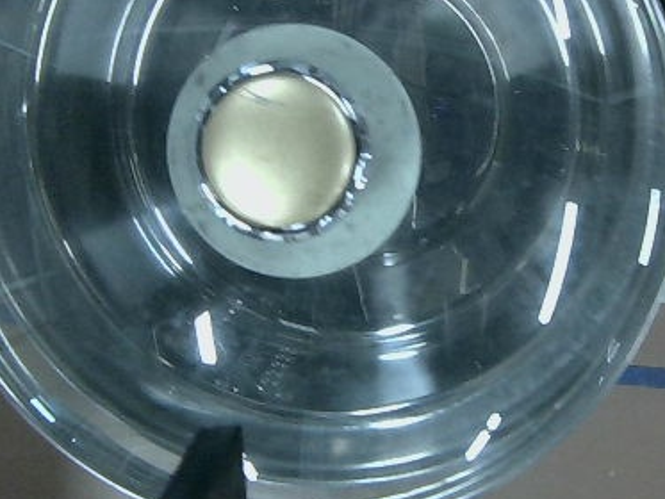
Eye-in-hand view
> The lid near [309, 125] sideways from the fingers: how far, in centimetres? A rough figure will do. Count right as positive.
-4
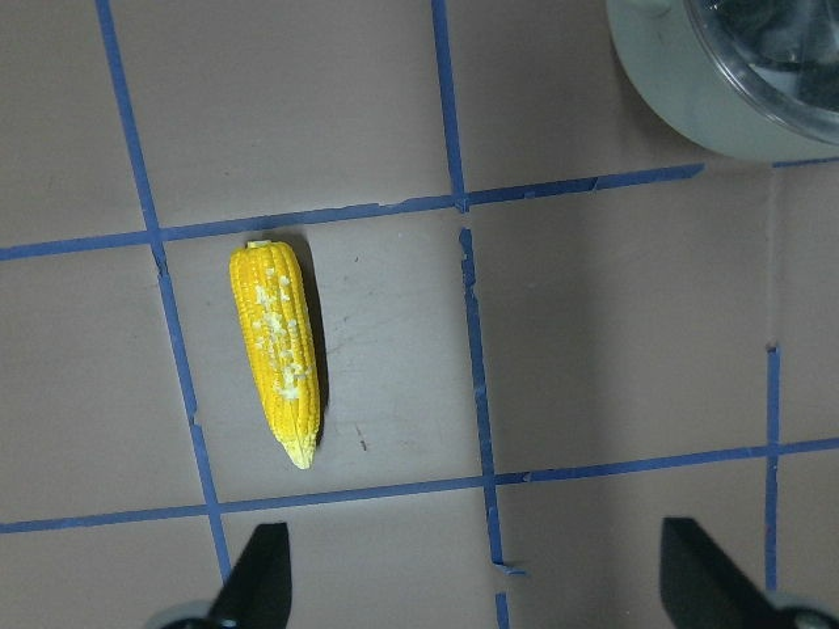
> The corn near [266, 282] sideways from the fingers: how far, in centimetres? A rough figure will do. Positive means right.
-13
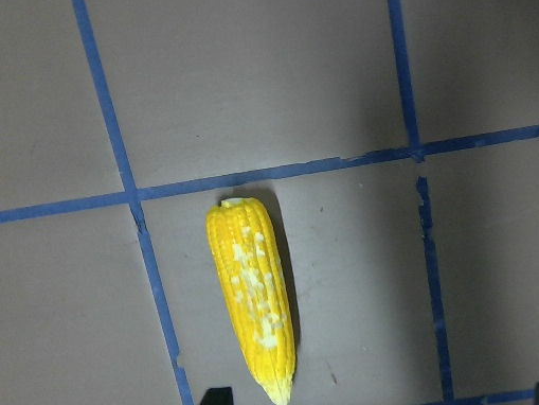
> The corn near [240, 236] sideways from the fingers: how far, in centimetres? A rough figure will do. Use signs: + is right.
-9
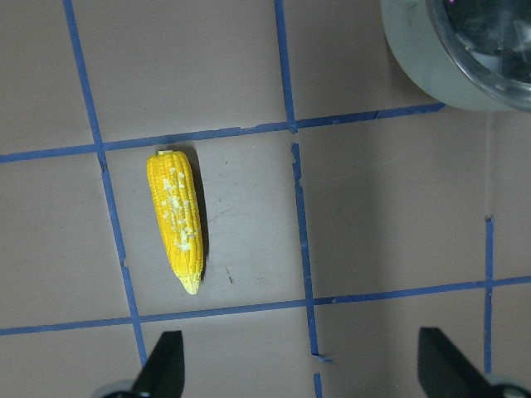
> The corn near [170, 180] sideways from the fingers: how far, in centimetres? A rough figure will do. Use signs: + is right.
-12
